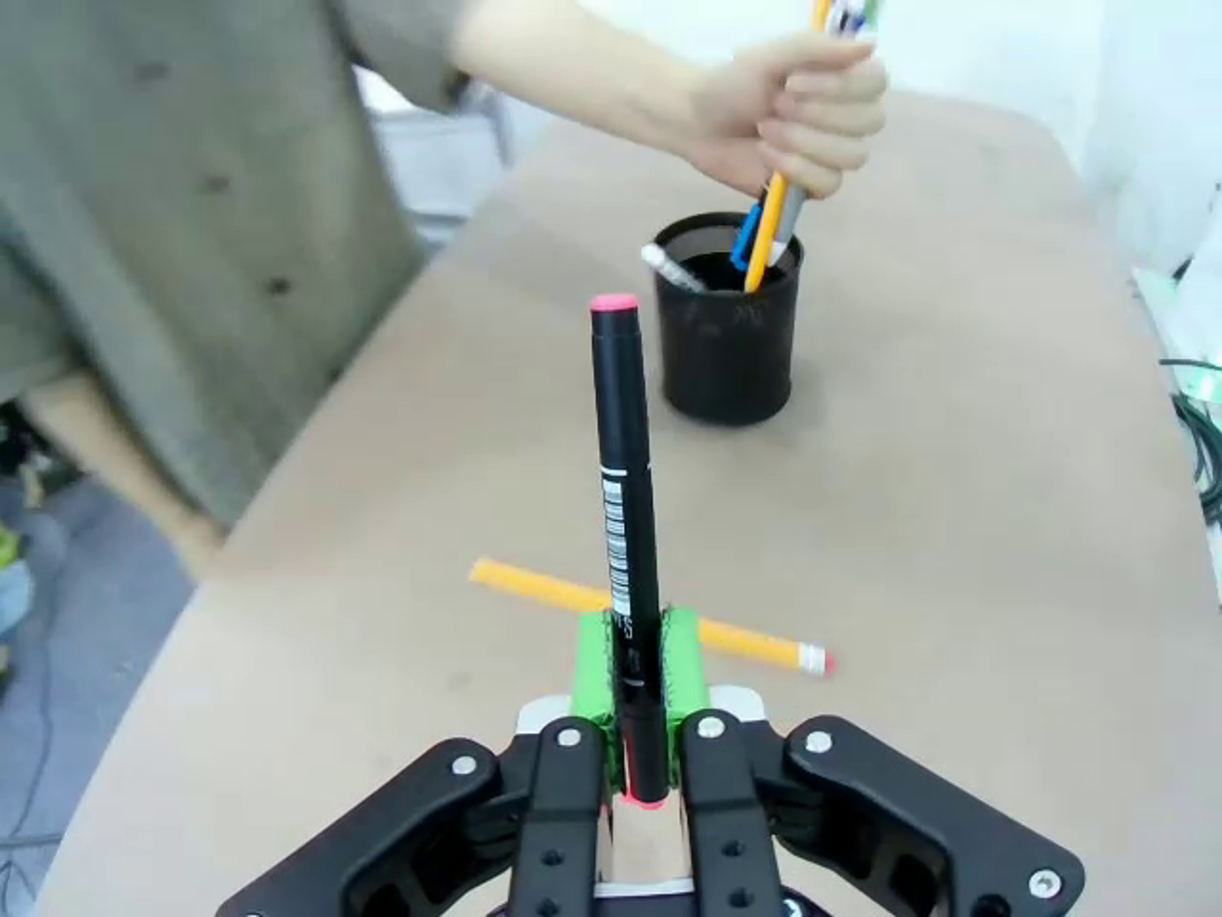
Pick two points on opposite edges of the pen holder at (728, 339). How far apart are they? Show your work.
Physical size ≈ 12.4 cm
Edges: (729, 213), (729, 425)
Size in pixels = 425 - 213 = 212 px
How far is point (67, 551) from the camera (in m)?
1.583
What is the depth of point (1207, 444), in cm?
52.3
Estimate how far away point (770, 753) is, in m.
0.098
